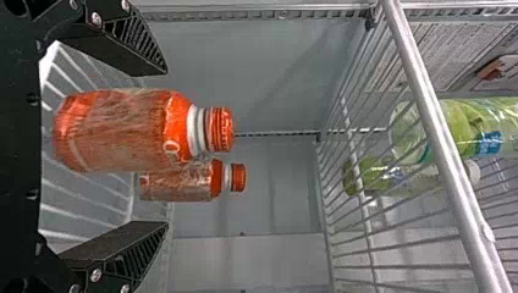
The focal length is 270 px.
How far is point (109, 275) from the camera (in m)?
0.115
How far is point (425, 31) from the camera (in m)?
0.310
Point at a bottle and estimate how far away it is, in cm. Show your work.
Pixel: (128, 130)
Opposite edges: (54, 130), (232, 130)
Apparent size = 232 - 54 = 178 px
Real size: about 13.1 cm
Depth = focal length * real size / apparent size = 270 * 13.1 / 178 = 19.9 cm
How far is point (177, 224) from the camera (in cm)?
49.5
